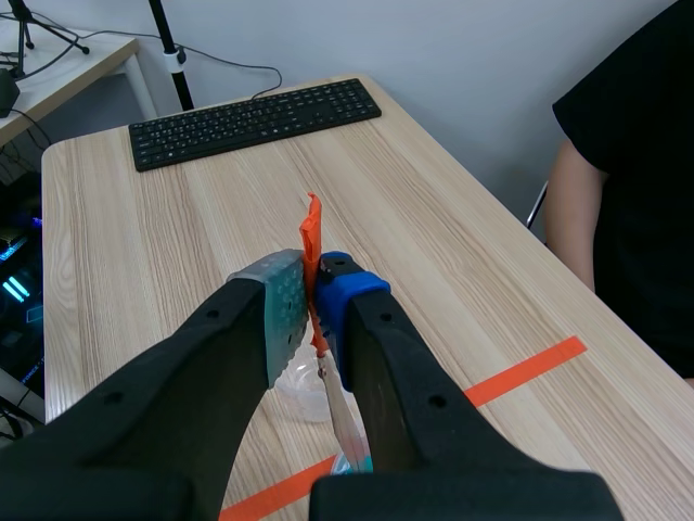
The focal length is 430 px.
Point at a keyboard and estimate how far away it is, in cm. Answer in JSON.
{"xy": [255, 121], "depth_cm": 73.6}
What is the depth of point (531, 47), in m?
0.753
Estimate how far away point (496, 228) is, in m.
0.592
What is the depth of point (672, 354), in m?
0.567
